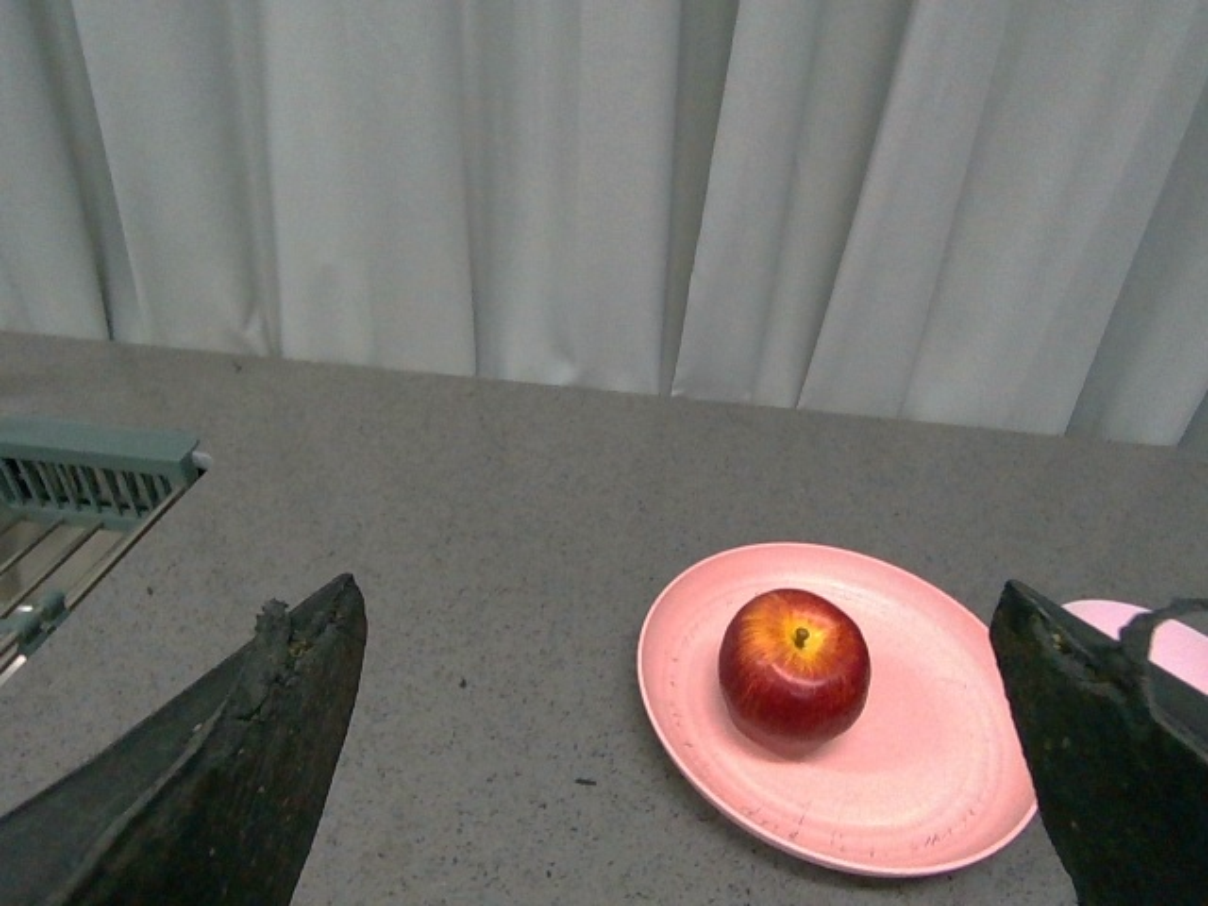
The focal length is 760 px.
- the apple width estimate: 8 centimetres
